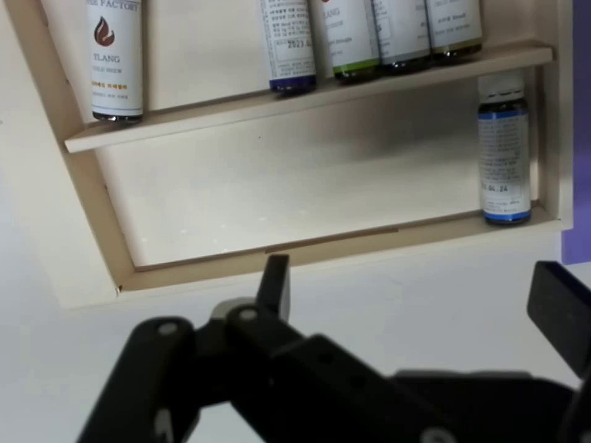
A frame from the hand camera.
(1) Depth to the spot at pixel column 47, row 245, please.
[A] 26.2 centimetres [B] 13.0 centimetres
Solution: [A]
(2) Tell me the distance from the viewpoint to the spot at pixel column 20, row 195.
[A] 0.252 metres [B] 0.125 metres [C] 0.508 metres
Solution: [A]
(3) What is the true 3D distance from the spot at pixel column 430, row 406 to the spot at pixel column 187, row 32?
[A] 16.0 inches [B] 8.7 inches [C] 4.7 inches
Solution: [B]
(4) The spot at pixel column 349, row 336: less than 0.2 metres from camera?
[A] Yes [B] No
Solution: [B]
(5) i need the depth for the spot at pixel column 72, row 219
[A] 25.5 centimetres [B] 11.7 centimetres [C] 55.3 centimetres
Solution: [A]
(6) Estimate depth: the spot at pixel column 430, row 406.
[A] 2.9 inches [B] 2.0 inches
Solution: [A]
